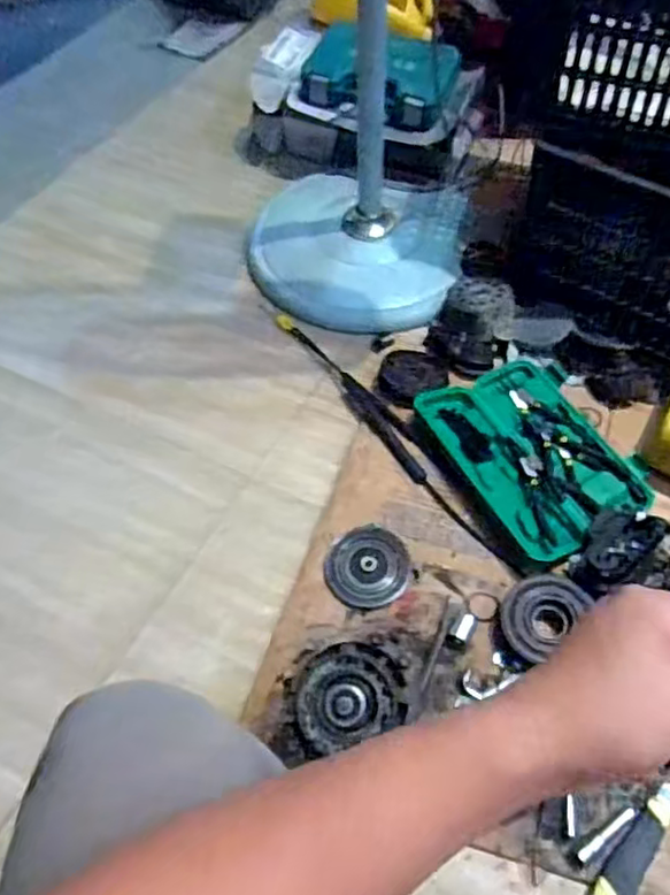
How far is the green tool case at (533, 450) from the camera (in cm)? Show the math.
Endpoints: (443, 387), (571, 556)
Actual size ~ 29.2 cm
Size in the image = sqrt((571 - 443)**2 + (556 - 387)**2) = 212 px
Focal length ~ 760 px
Distance from the camera = focal length * actual size / size in the image = 760 * 29.2 / 212 = 104.7 cm
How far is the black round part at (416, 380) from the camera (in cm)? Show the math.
Endpoints: (376, 378), (449, 378)
Actual size ~ 10.8 cm
Size in the image = 449 - 376 = 73 px
Distance from the camera = focal length * actual size / size in the image = 760 * 10.8 / 73 = 112.4 cm
